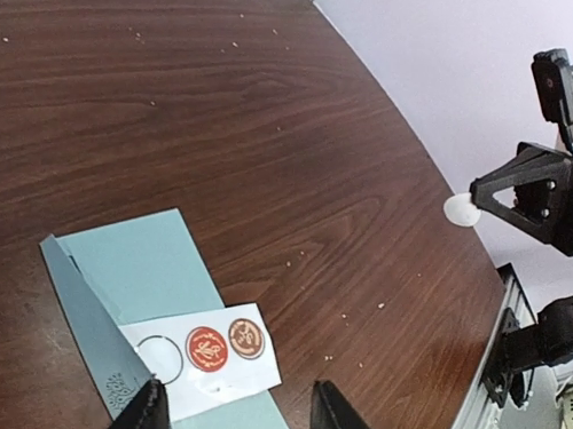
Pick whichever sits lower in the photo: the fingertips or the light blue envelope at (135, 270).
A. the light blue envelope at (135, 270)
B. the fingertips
B.
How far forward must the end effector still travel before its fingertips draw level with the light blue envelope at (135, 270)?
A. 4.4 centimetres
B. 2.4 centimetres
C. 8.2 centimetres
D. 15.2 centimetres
D.
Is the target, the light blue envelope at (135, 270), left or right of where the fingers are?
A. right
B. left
B.
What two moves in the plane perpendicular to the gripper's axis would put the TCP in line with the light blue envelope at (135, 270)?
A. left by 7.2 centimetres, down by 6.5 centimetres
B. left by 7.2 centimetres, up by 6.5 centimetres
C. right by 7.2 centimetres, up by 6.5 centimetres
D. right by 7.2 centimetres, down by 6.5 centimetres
A.
